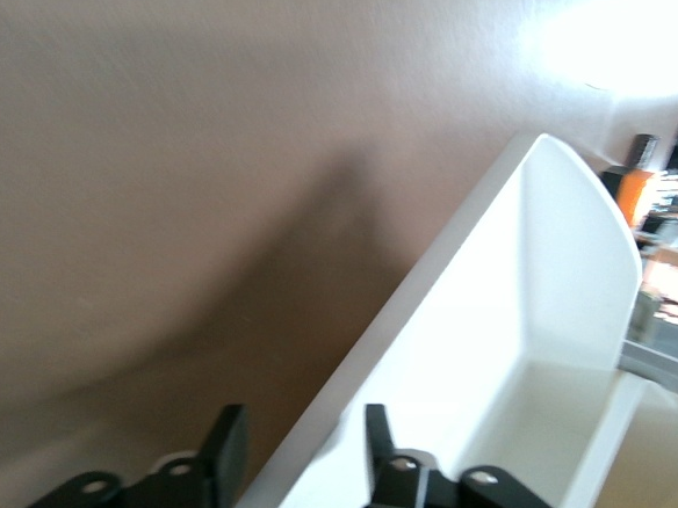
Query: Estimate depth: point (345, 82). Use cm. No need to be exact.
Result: Around 23 centimeters.
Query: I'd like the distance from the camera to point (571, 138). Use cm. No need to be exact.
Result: It's roughly 52 centimeters from the lens.
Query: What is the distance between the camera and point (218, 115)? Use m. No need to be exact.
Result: About 0.18 meters.
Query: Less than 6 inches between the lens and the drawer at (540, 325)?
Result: no
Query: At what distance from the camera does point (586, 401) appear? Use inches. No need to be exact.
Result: Estimated at 12 inches.
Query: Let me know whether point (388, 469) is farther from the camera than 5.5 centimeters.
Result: yes
